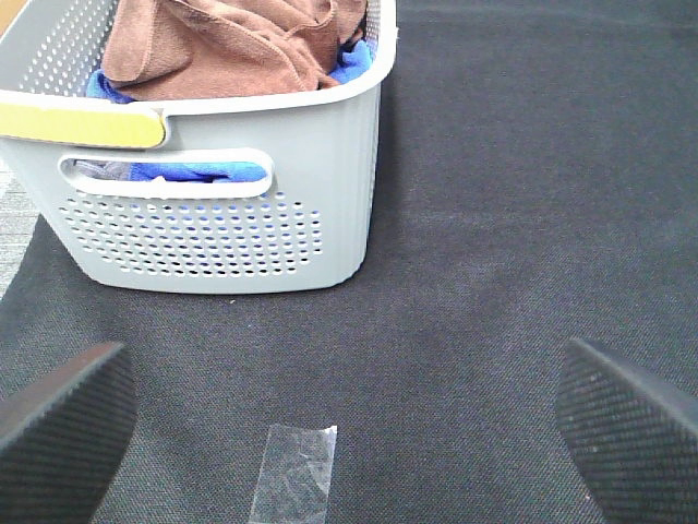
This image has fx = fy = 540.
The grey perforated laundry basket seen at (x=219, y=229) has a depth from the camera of 35.6 cm.
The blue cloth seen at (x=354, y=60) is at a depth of 54.9 cm.
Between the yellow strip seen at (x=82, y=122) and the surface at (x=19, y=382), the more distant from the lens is the surface at (x=19, y=382).
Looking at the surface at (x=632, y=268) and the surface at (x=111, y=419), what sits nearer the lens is the surface at (x=111, y=419).
